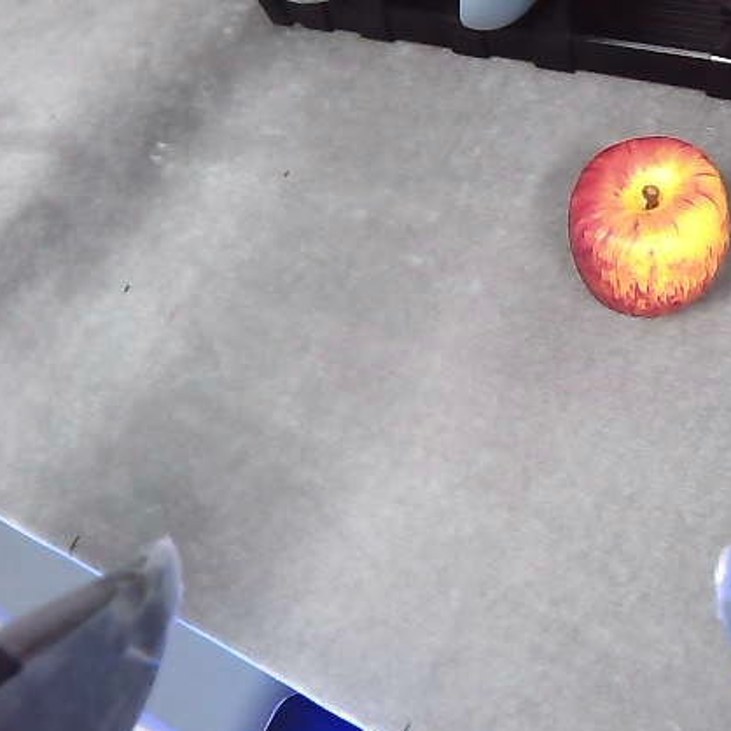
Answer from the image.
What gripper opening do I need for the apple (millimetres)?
67
